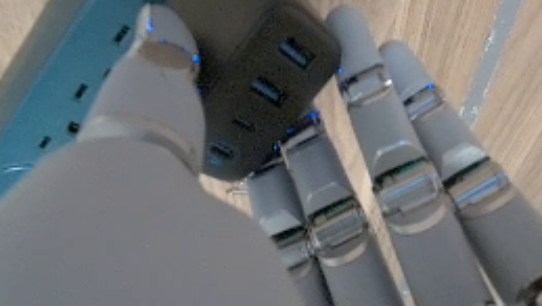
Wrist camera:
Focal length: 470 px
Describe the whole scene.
A grey robotic hand with jointed fingers reaches over a wood-grain surface. A dark block with several ports sits between the thumb and the fingers, and a blue object with small dark slots is at the left. A pale strip runs along the surface at the upper right.
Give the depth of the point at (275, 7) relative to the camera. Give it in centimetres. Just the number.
11.6
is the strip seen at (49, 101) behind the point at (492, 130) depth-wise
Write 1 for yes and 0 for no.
0
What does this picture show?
A grey robotic hand is positioned around a dark block with ports, next to a blue slotted object on a wood-grain surface.
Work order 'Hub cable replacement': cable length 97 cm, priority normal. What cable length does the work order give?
97 cm
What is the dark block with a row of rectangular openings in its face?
It looks like a charger or hub with several USB-type ports.
